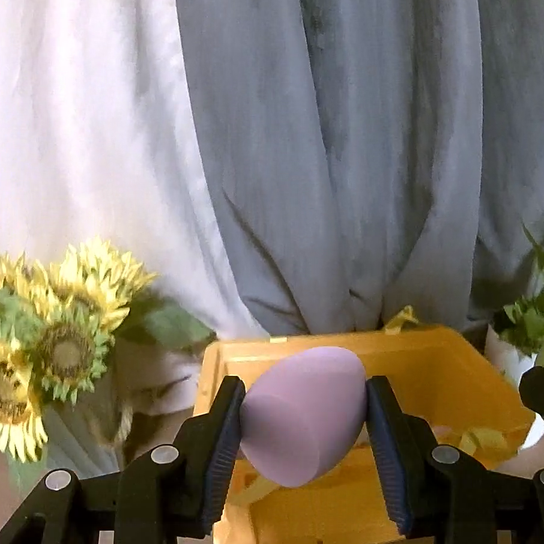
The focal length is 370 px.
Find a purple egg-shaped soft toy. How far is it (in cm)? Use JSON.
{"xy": [303, 418], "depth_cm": 10.0}
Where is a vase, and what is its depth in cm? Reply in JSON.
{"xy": [80, 436], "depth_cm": 28.1}
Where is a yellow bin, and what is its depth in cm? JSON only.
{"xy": [309, 535], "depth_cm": 29.1}
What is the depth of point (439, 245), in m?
0.404
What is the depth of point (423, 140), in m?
0.397
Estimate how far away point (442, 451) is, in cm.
7.6
